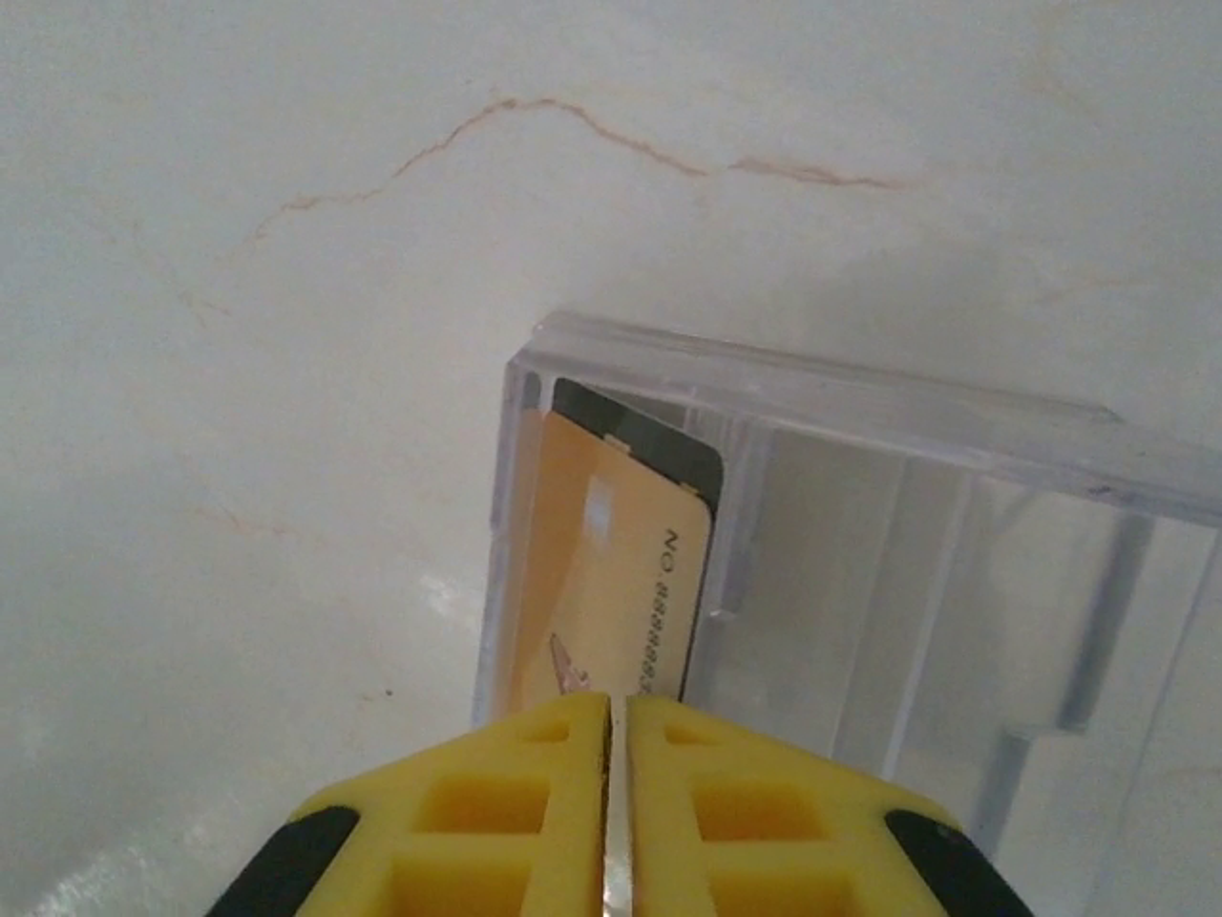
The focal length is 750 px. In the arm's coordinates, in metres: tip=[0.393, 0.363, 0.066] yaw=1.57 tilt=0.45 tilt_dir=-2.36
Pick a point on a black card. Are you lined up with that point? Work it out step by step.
Black card: pixel (661, 444)
Spot straight below the gripper: (699, 603)
Gap right in the image ~ -0.004 m
Gap up in the image ~ 0.031 m
Image right, in the arm's axes = (cos(yaw), sin(yaw)) = (cos(1.57), sin(1.57)) = (0.001, 1.000)
Image up, in the arm's axes = (-sin(yaw), cos(yaw)) = (-1.000, 0.001)
Move = gap right * image right + gap up * image up = -0.004 * (0.001, 1.000) + 0.031 * (-1.000, 0.001) = (-0.031, -0.004) m
Target = tip + move = (0.393, 0.363) + (-0.031, -0.004) = (0.362, 0.359) m
Length of the move = sqrt((-0.031)**2 + (-0.004)**2) = 0.031 m
Lined up (within 0.02 m)? 0.031 >= 0.02, so no
